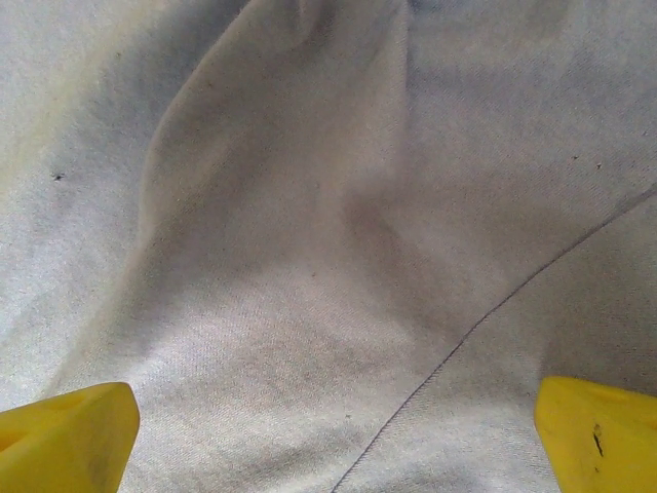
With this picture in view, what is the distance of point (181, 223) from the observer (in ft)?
0.407

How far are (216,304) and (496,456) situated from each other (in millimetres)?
95

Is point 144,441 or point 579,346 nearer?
point 579,346

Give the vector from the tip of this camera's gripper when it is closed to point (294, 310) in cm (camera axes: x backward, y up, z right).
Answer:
(-2.8, 1.6, -1.2)

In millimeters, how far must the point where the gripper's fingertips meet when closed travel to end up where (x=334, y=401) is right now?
32

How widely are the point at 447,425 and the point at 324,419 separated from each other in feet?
0.121

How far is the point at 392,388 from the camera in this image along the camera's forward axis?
11.9cm

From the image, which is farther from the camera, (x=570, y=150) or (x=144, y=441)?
(x=144, y=441)

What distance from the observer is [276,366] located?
125mm

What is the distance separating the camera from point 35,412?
2.98 inches

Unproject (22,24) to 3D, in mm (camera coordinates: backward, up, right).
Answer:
(-124, 70, -97)

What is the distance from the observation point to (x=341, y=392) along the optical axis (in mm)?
122

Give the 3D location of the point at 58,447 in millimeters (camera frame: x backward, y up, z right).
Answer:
(-69, -35, -47)

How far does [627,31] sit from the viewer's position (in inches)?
3.75

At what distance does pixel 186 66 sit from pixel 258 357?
3.56 inches

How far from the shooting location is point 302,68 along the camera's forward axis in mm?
111

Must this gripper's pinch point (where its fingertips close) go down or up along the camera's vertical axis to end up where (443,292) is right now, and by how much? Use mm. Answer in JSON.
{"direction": "up", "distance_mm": 23}

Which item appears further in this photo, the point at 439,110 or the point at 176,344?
the point at 176,344

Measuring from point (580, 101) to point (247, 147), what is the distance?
8.9 centimetres

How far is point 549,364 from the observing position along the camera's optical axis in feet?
0.360

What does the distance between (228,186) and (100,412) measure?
6.7 cm

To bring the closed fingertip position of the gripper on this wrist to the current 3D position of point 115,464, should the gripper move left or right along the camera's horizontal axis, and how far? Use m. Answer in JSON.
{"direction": "left", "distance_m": 0.048}

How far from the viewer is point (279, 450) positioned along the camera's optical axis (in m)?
0.129

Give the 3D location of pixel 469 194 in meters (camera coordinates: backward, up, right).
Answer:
(-0.107, 0.014, 0.037)
